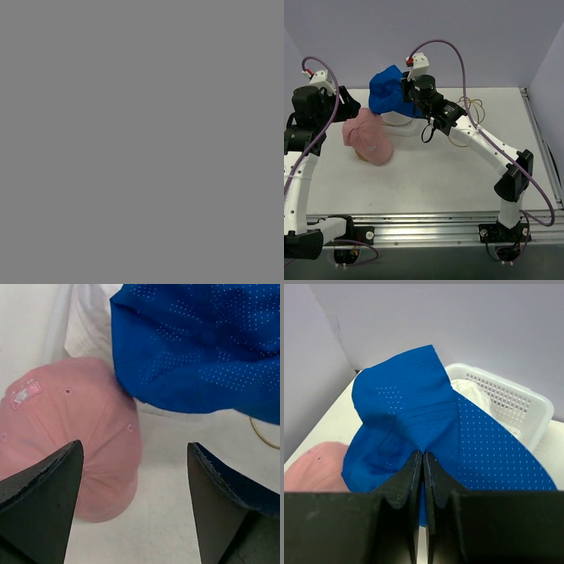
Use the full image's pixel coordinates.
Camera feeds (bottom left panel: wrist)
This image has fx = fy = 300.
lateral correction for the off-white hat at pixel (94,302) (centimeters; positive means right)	-7
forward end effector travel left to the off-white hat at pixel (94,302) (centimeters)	31
